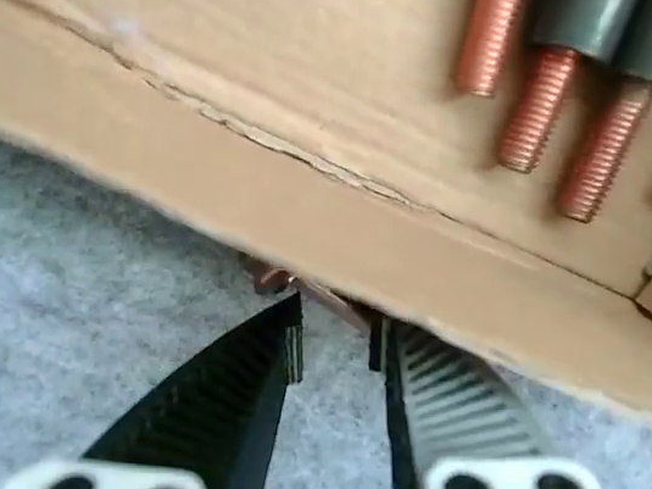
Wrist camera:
Operator: What distance separates the bolt at pixel column 271, row 282 from the camera (centimetres)?
Robot: 11.2
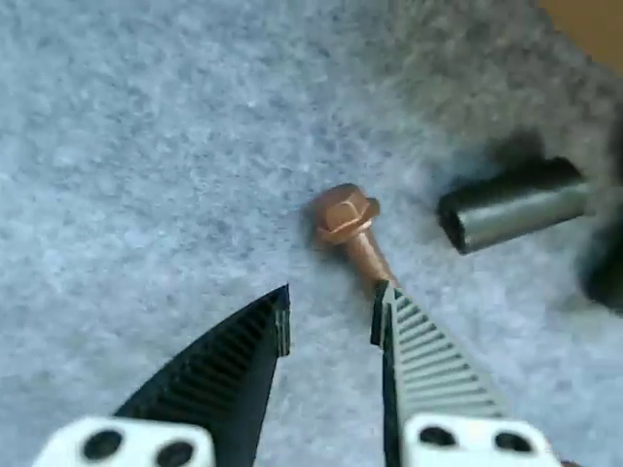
Operator: What distance separates pixel column 212, row 337 from the camera (centimetres)?
Robot: 10.4
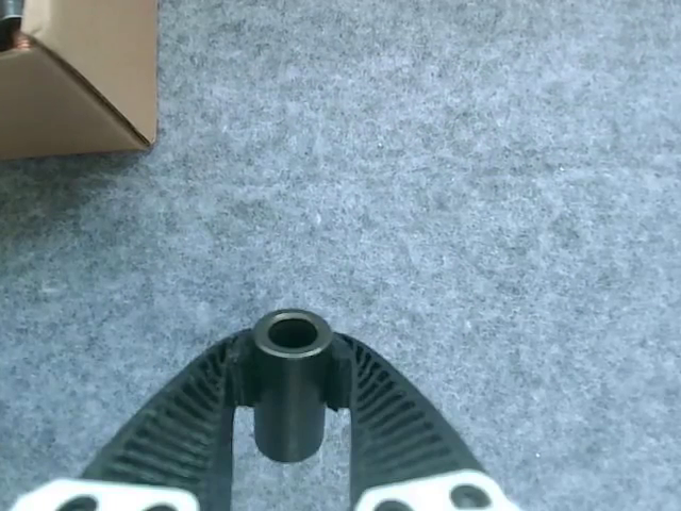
Operator: What distance separates pixel column 113, row 52 from the camera (centimetres)?
Robot: 14.6
